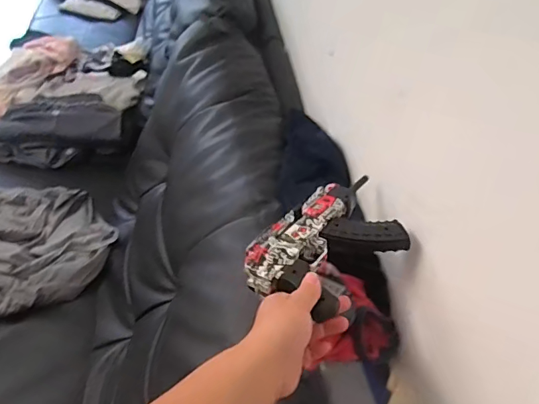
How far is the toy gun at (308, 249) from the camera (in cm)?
52.4
